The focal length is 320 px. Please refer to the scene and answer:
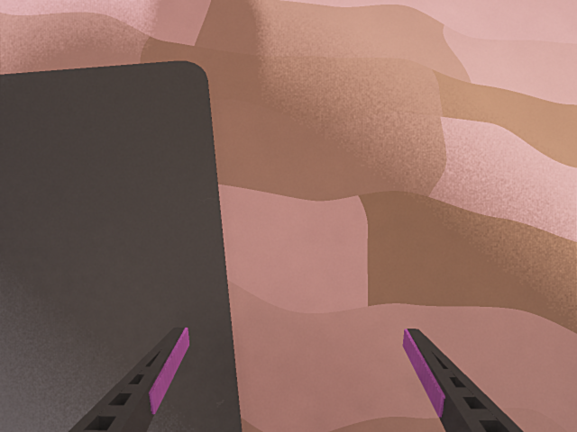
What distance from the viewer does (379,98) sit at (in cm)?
19.4

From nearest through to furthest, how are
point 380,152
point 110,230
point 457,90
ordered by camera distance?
1. point 110,230
2. point 380,152
3. point 457,90

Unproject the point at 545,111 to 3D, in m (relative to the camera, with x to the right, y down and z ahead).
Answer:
(0.160, -0.065, 0.198)

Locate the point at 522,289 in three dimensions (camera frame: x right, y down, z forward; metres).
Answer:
(0.114, 0.036, 0.155)

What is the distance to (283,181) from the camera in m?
0.17

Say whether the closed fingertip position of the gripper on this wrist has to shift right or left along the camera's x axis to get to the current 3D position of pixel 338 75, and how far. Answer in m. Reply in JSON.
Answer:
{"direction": "right", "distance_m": 0.029}

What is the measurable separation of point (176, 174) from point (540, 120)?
0.22 m

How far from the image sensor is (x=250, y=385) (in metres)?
0.13

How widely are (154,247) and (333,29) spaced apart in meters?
0.18

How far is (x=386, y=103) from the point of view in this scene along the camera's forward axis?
0.633 ft

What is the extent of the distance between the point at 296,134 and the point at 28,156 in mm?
142

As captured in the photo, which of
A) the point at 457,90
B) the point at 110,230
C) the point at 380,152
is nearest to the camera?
the point at 110,230

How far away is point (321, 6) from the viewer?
0.22m

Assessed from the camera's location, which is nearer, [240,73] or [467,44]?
[240,73]

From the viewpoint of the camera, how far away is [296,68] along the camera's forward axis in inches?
7.85

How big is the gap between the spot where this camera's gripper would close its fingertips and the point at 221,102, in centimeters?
13.9

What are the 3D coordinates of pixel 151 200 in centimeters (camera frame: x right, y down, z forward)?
(-6.9, -0.8, 16.1)

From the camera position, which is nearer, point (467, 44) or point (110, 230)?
point (110, 230)

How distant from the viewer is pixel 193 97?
186 mm

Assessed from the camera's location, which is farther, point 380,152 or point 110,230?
point 380,152

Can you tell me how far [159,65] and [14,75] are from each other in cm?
8.1

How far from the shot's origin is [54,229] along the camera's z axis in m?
0.15

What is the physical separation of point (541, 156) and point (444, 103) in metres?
0.06

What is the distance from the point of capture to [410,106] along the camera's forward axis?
19.3 centimetres

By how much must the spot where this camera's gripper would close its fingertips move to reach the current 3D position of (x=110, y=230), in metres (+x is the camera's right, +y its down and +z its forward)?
(-0.088, -0.036, 0.040)

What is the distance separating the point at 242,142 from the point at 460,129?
0.422 ft
